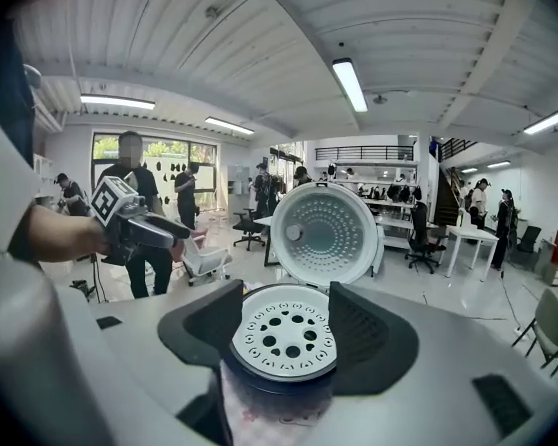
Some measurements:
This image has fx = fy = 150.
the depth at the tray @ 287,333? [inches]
About 11.1 in.

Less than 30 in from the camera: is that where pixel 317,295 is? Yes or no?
yes

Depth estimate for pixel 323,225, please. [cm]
Pixel 323,225 sits about 35.8 cm away.

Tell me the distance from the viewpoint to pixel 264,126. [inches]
It's about 123.0 in away.

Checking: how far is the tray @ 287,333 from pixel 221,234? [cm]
Approximately 363.2 cm.

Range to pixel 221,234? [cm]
Approximately 362.0 cm.

